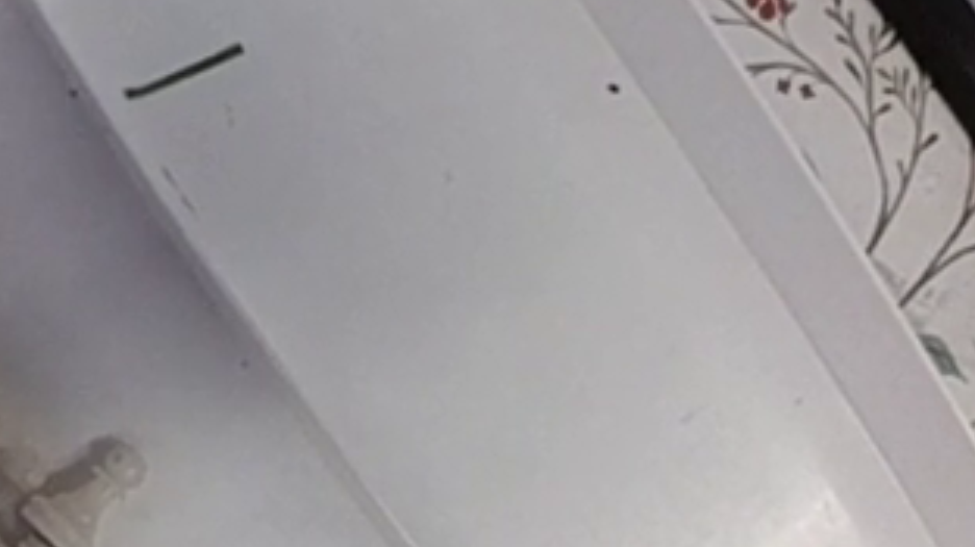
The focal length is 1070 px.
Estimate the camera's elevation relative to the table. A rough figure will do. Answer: 21 cm.
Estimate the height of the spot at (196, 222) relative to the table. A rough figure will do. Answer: 0 cm.
